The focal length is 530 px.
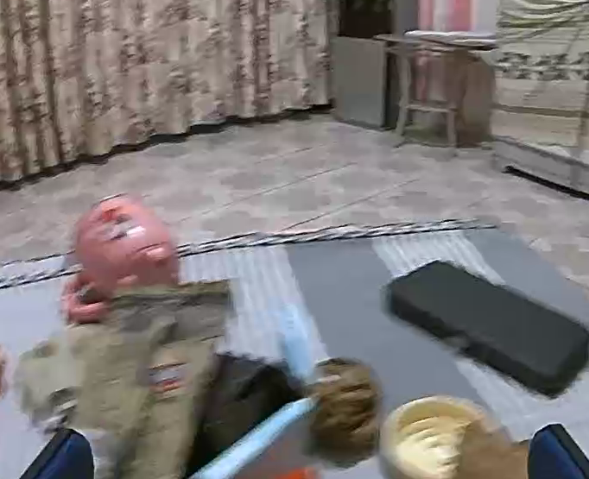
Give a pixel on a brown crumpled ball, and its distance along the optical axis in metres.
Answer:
(347, 400), 0.271 metres

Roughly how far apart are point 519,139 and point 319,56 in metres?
1.40

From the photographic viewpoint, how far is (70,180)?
223.3 cm

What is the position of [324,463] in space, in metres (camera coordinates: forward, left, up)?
(0.270, -0.016, -0.120)

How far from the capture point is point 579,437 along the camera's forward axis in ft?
0.90

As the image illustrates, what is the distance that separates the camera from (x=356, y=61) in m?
2.90

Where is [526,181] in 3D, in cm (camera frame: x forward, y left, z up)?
(217.6, -100.9, 26.7)

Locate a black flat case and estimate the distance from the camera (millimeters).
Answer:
(490,327), 356 millimeters

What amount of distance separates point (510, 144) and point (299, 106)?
135.3 centimetres

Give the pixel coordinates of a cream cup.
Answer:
(433, 444)

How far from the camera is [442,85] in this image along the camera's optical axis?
2637mm

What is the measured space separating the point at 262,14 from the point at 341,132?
2.604 feet

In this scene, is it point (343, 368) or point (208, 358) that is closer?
point (208, 358)

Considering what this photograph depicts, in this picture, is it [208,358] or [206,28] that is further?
[206,28]

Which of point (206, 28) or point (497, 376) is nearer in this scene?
point (497, 376)

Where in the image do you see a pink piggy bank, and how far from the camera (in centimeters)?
(123,254), 38.3 centimeters

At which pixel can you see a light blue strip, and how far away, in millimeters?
(256, 448), 207 millimeters

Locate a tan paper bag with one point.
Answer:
(155, 401)

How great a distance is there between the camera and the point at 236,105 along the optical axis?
2.89 meters

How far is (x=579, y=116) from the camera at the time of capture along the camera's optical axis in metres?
1.90

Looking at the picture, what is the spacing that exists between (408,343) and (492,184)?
1944 millimetres

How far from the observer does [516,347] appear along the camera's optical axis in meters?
0.33

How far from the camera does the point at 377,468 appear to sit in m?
0.27
